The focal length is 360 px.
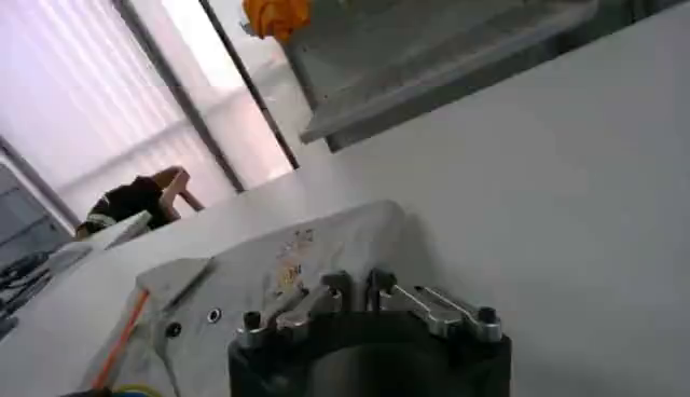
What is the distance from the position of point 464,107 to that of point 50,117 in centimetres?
241.3

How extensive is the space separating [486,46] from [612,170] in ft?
2.964

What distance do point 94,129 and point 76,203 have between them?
1.949ft

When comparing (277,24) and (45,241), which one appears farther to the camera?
(45,241)

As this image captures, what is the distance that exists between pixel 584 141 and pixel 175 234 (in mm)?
651

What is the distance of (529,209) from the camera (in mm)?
273

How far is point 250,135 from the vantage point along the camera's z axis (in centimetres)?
188.0

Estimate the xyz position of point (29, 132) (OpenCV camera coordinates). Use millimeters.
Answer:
(-1872, -426, 2069)

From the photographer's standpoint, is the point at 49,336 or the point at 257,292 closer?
the point at 257,292

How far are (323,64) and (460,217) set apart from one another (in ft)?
4.184

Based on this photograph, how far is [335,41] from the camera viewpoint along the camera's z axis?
138.1 cm

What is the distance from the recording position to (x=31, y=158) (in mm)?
2160

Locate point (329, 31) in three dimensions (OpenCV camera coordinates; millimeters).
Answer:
(-77, -664, 1366)

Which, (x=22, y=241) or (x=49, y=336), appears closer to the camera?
(x=49, y=336)

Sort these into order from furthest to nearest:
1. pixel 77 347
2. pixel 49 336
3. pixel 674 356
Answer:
pixel 49 336
pixel 77 347
pixel 674 356

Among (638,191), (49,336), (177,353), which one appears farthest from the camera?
(49,336)

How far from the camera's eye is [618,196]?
243 mm

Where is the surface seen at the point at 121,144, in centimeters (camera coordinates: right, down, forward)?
(-131.9, -35.3, 204.7)

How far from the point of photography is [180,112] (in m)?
1.896

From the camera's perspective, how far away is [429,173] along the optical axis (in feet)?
1.319

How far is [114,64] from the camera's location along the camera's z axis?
1811 mm

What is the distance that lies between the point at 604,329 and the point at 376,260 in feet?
0.520

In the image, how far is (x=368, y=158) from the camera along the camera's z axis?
536mm
